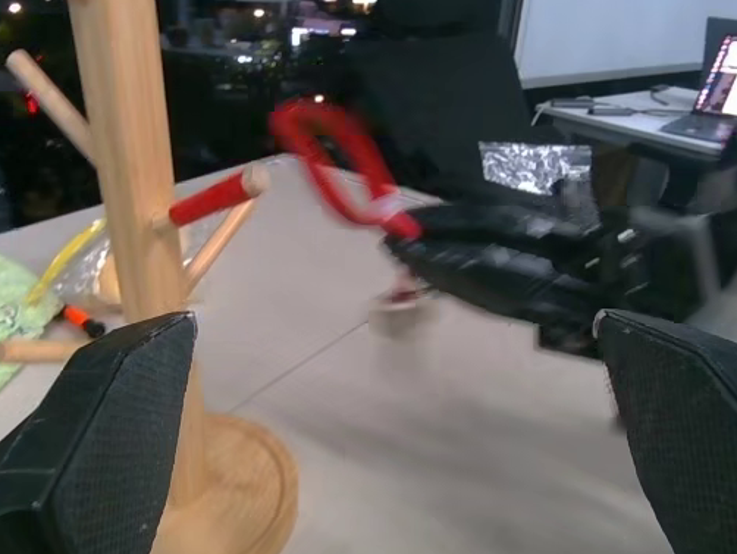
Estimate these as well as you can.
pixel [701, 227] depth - 181 millimetres
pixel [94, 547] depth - 62 millimetres
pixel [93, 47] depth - 202 millimetres
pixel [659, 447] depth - 84 millimetres
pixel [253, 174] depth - 196 millimetres
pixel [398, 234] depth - 200 millimetres
